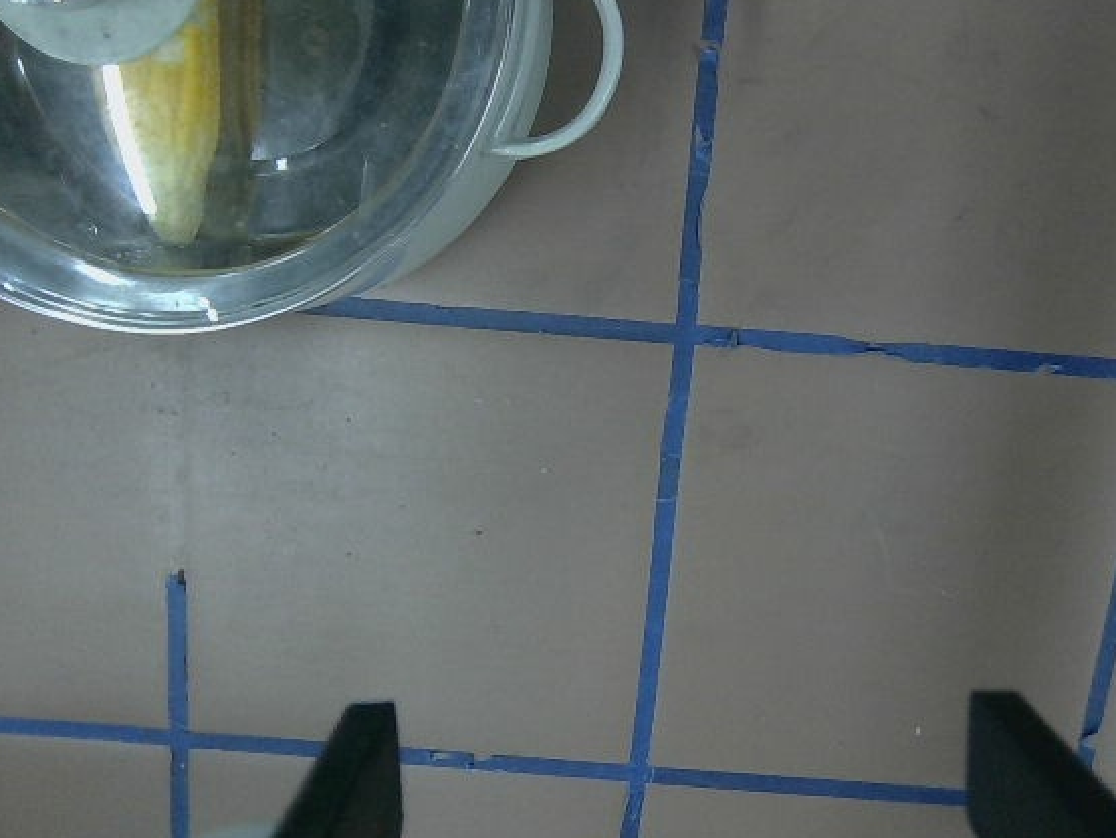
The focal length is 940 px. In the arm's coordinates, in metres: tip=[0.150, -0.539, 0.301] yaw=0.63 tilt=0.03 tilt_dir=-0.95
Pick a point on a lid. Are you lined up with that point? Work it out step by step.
Lid: pixel (340, 116)
Going straight down, the gripper lands at: (633, 411)
Gap right in the picture ~ -0.118 m
Gap up in the picture ~ 0.135 m
Picture right, in the arm's axes = (cos(yaw), sin(yaw)) = (cos(0.63), sin(0.63)) = (0.808, 0.589)
Picture up, in the arm's axes = (-sin(yaw), cos(yaw)) = (-0.589, 0.808)
Move = gap right * picture right + gap up * picture up = -0.118 * (0.808, 0.589) + 0.135 * (-0.589, 0.808) = (-0.175, 0.040) m
Target = tip + move = (0.150, -0.539) + (-0.175, 0.040) = (-0.025, -0.499) m
Length of the move = sqrt((-0.175)**2 + 0.040**2) = 0.180 m
Lined up (within 0.02 m)? 0.180 >= 0.02, so no
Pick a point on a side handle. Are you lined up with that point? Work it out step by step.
Side handle: pixel (578, 55)
Going straight down, the gripper lands at: (633, 411)
Gap right in the picture ~ -0.022 m
Gap up in the picture ~ 0.166 m
Picture right, in the arm's axes = (cos(yaw), sin(yaw)) = (cos(0.63), sin(0.63)) = (0.808, 0.589)
Picture up, in the arm's axes = (-sin(yaw), cos(yaw)) = (-0.589, 0.808)
Move = gap right * picture right + gap up * picture up = -0.022 * (0.808, 0.589) + 0.166 * (-0.589, 0.808) = (-0.116, 0.121) m
Target = tip + move = (0.150, -0.539) + (-0.116, 0.121) = (0.034, -0.418) m
Length of the move = sqrt((-0.116)**2 + 0.121**2) = 0.168 m
Lined up (within 0.02 m)? 0.168 >= 0.02, so no
